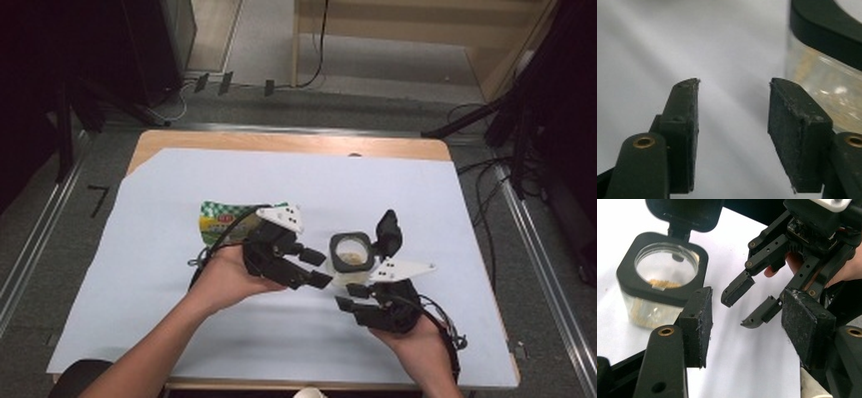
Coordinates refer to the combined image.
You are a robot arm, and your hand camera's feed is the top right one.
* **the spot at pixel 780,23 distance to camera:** 0.203 metres
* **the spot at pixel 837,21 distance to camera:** 0.096 metres
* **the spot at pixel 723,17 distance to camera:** 0.216 metres
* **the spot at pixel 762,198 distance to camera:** 0.150 metres
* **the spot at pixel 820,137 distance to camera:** 0.076 metres
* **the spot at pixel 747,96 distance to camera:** 0.180 metres
